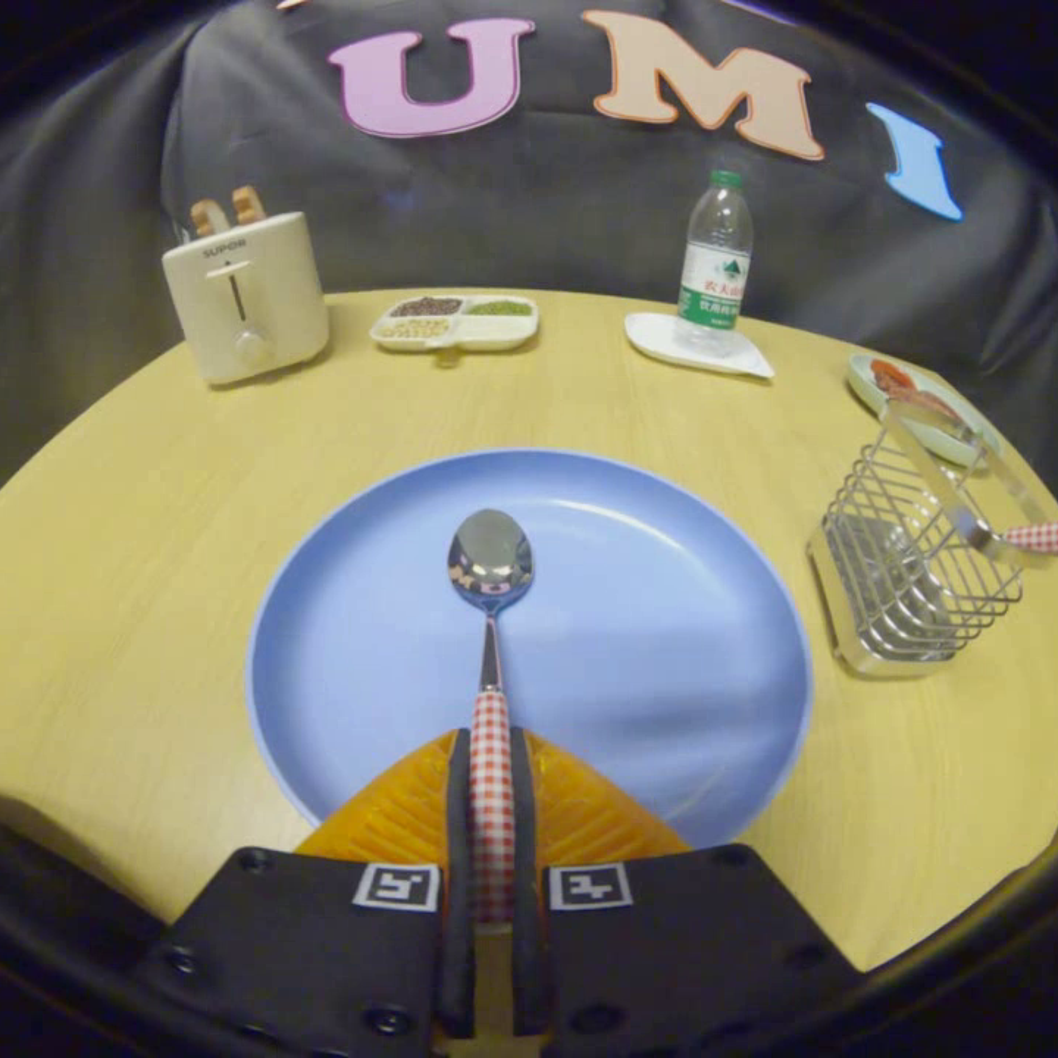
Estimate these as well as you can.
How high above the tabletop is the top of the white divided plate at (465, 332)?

0.021m.

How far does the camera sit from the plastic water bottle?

0.311m.

